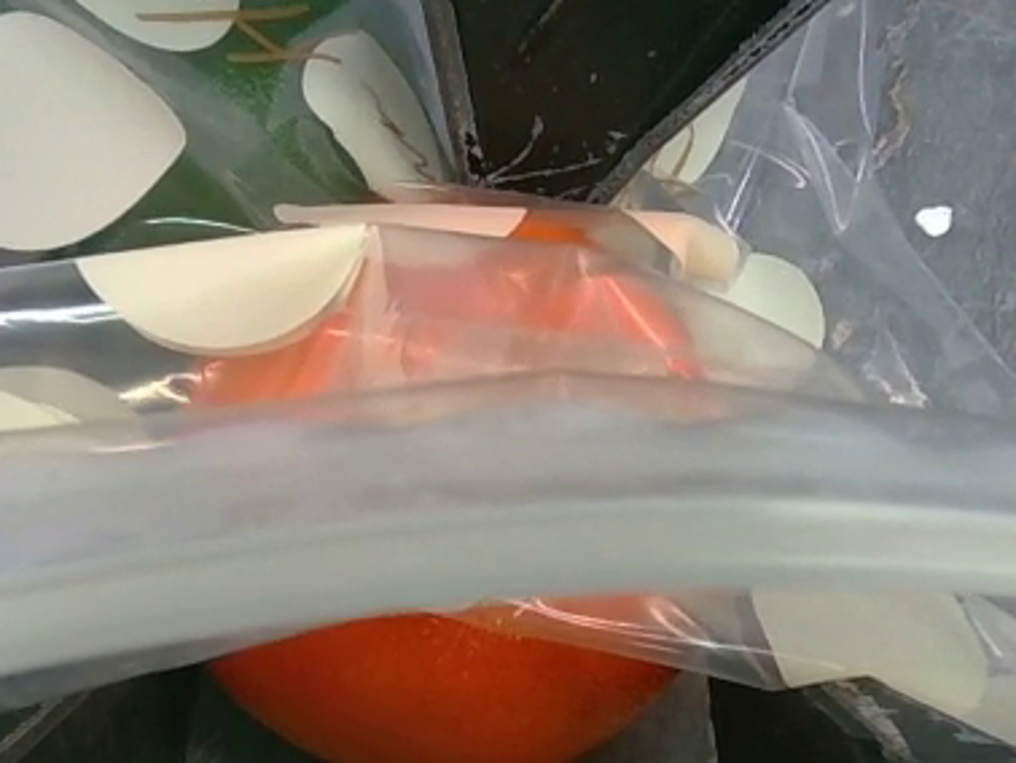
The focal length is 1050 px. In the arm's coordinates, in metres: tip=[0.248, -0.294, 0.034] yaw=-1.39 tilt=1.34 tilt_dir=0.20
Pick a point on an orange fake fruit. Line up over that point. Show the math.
Orange fake fruit: at (428, 702)
Where the gripper would land: (448, 622)
Error right in the image ≈ -0.001 m
Error up in the image ≈ -0.015 m
Image right, in the arm's axes = (cos(yaw), sin(yaw)) = (cos(-1.39), sin(-1.39)) = (0.180, -0.984)
Image up, in the arm's axes = (-sin(yaw), cos(yaw)) = (0.984, 0.180)
Move = error right × image right + error up × image up = -0.001 × (0.180, -0.984) + (-0.015) × (0.984, 0.180) = (-0.015, -0.002) m
Goal = tip + move = (0.248, -0.294) + (-0.015, -0.002) = (0.233, -0.296) m
Length of the move = √((-0.015)² + (-0.002)²) = 0.015 m
Already lined up (within 0.02 m)? 0.015 < 0.02, so yes
